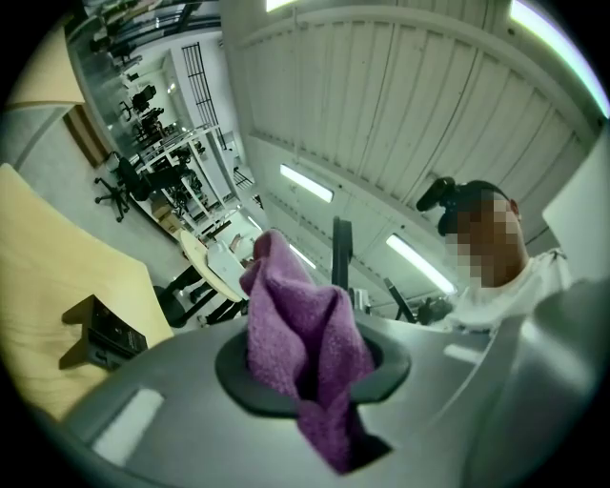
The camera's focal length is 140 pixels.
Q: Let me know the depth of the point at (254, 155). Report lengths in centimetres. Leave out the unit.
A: 291.5
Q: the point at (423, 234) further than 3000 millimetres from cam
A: No
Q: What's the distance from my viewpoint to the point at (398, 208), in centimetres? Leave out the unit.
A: 146.6
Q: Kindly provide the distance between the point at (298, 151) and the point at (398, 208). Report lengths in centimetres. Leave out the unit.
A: 164.2
